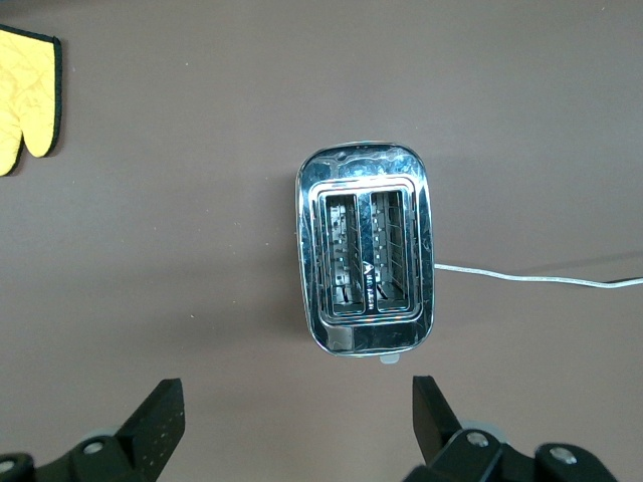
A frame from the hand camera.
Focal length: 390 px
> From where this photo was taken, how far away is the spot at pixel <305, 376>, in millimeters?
646 millimeters
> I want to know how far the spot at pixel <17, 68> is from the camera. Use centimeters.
58.8 centimeters
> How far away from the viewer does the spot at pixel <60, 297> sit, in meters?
0.632 meters
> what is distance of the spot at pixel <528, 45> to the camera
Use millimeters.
594 millimeters
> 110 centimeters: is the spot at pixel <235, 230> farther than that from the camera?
no
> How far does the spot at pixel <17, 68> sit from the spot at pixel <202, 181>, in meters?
0.323 meters
